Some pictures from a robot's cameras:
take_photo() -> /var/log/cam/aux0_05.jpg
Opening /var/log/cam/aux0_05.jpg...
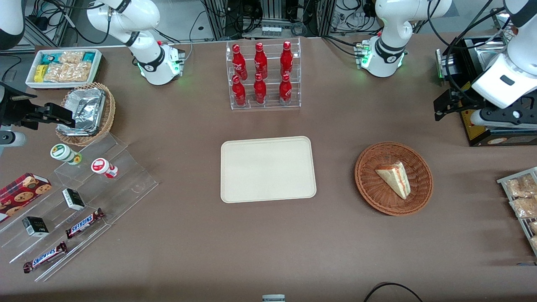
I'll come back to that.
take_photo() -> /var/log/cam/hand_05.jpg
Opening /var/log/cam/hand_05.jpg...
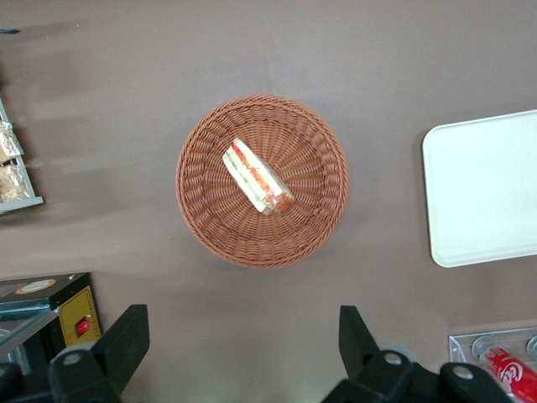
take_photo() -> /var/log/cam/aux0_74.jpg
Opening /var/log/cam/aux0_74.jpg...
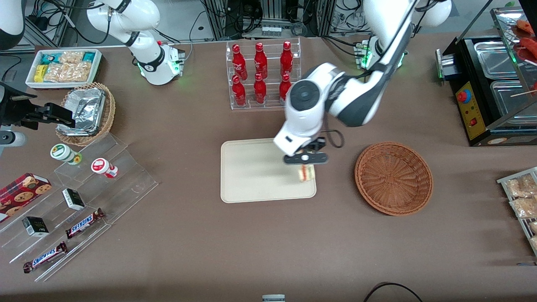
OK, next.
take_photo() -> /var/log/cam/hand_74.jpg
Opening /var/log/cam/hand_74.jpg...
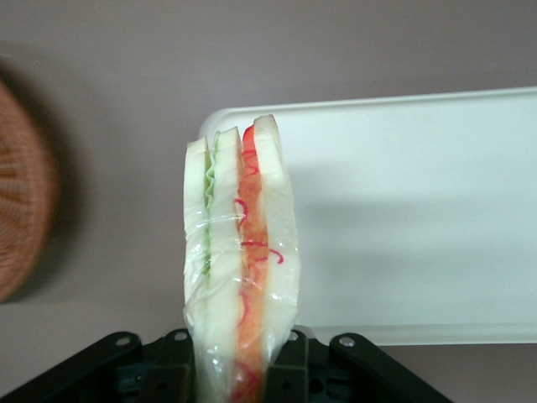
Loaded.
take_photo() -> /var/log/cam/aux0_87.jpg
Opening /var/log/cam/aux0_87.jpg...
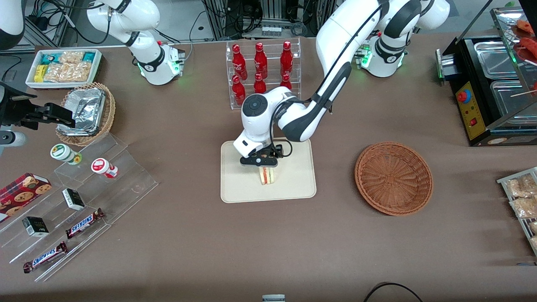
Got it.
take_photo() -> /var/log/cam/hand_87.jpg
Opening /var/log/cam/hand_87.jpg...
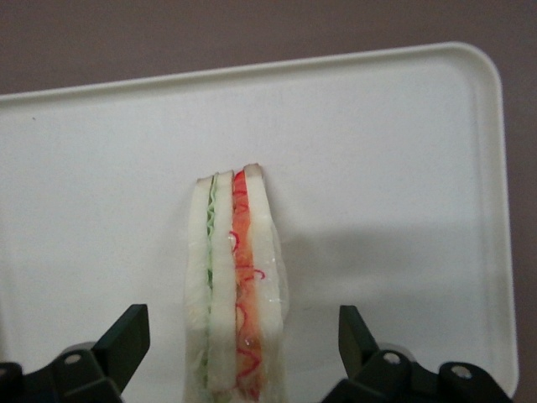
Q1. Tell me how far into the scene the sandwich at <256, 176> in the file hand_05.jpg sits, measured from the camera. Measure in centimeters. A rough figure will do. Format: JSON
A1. {"estimate_cm": 51}

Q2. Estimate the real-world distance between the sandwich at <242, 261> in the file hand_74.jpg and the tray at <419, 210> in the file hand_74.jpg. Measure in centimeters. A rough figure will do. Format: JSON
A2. {"estimate_cm": 27}

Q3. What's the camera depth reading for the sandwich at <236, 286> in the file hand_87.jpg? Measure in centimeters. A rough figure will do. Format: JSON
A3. {"estimate_cm": 16}

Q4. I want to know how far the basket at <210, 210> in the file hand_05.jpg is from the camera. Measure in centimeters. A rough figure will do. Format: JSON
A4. {"estimate_cm": 60}

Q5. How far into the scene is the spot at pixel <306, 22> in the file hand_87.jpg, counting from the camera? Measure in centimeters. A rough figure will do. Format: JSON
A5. {"estimate_cm": 22}

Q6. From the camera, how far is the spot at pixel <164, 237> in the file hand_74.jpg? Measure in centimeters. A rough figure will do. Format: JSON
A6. {"estimate_cm": 36}

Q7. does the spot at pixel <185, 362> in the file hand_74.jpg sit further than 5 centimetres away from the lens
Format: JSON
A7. {"estimate": true}

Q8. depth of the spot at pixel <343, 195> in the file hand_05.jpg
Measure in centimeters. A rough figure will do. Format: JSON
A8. {"estimate_cm": 55}

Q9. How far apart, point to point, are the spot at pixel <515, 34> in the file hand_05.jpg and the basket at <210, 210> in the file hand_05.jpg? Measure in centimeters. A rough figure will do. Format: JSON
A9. {"estimate_cm": 61}

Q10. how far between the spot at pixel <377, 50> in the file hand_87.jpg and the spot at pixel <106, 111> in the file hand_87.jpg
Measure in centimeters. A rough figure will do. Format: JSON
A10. {"estimate_cm": 19}

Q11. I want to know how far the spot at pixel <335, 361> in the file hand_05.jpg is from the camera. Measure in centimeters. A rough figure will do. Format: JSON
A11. {"estimate_cm": 66}

